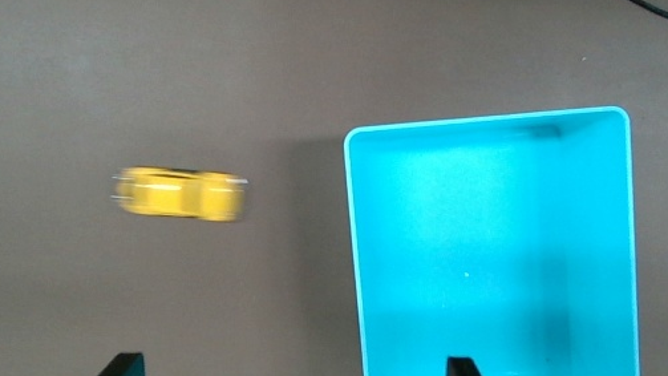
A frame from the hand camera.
range to the teal bin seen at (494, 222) from gripper tips (inches) = 15.8
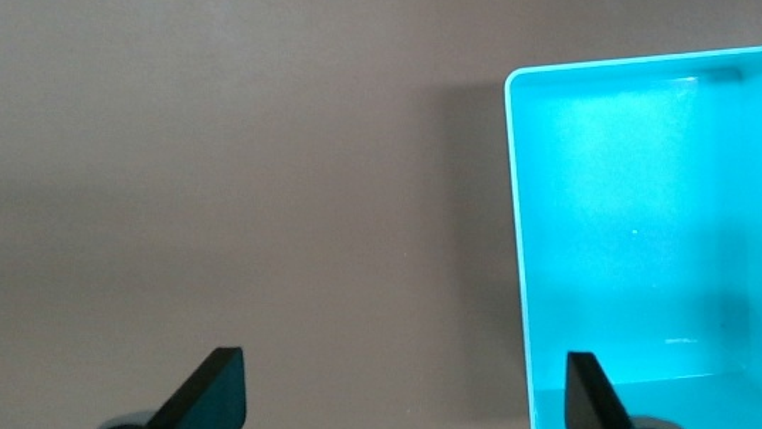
range to the teal bin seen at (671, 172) from gripper tips (inches) = 16.4
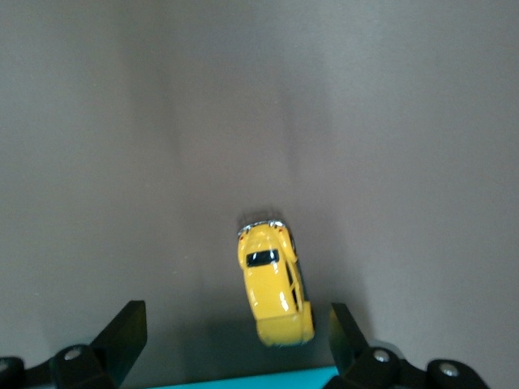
range to the car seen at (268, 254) from gripper tips (inches) = 3.1
